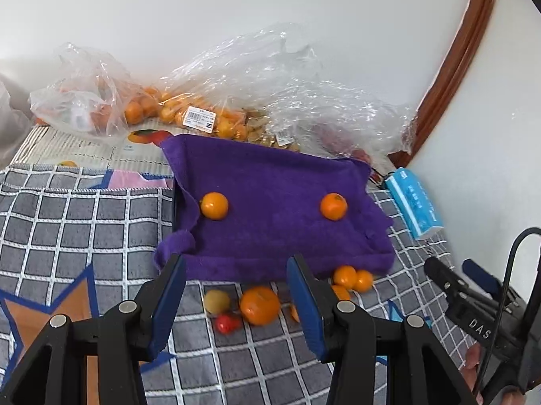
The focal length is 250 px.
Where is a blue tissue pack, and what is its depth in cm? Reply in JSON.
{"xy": [414, 201], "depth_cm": 40.8}
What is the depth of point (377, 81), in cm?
49.5
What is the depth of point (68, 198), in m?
0.262
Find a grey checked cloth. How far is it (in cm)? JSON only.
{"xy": [61, 231], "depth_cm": 23.2}
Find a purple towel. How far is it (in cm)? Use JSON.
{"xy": [281, 208], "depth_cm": 35.5}
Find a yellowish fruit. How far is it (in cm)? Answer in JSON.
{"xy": [217, 300], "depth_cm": 22.3}
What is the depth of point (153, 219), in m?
0.278
